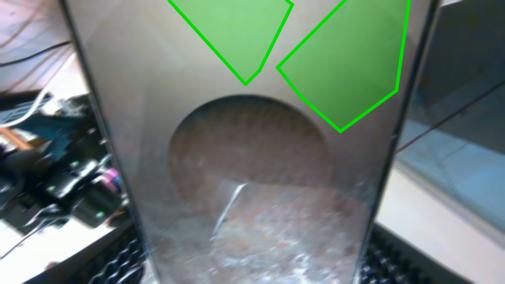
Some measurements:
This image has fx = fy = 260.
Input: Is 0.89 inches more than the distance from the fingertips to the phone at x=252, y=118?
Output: No.
